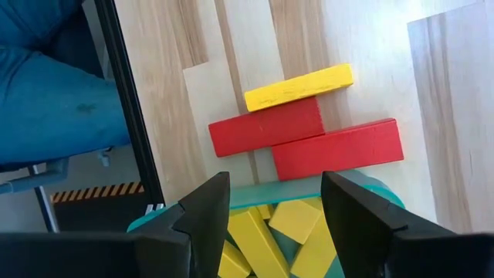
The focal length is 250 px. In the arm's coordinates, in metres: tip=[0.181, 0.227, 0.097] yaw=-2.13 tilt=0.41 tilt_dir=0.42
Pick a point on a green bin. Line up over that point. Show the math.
Green bin: at (289, 192)
Where the gripper would land: (303, 151)
Offset right in the picture ≈ -0.003 m
Offset up in the picture ≈ -0.020 m
Picture right, in the arm's axes = (cos(yaw), sin(yaw)) = (cos(-2.13), sin(-2.13)) = (-0.531, -0.848)
Picture up, in the arm's axes = (-sin(yaw), cos(yaw)) = (0.848, -0.531)
Move = offset right * picture right + offset up * picture up = -0.003 * (-0.531, -0.848) + (-0.020) * (0.848, -0.531) = (-0.015, 0.013) m
New position = tip + move = (0.181, 0.227) + (-0.015, 0.013) = (0.166, 0.240) m
Distance to move = sqrt((-0.015)^2 + 0.013^2) = 0.01985 m
Already lined up (within 0.02 m)? 0.01985 < 0.02, so yes
